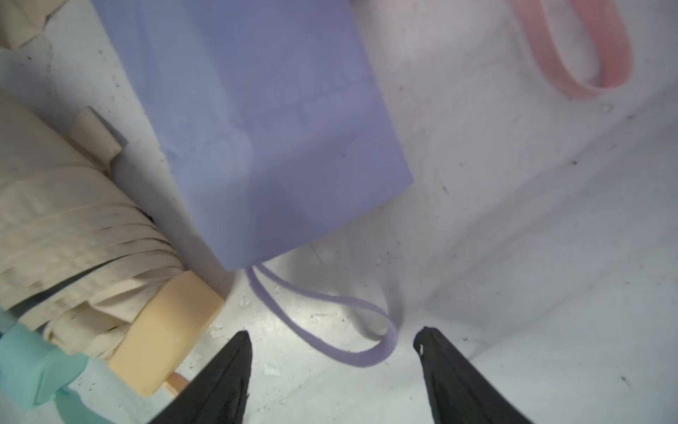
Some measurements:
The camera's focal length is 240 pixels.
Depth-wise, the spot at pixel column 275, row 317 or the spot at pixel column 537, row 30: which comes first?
the spot at pixel column 537, row 30

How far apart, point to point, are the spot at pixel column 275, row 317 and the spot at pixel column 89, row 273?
0.079 m

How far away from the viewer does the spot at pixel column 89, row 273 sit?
0.095 m

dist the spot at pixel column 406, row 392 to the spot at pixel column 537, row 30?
0.153 m

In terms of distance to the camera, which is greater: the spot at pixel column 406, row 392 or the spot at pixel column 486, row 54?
the spot at pixel column 406, row 392

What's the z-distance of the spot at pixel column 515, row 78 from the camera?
0.091 m

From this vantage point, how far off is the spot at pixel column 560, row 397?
0.104 m

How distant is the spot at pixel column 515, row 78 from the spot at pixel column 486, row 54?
0.014 m

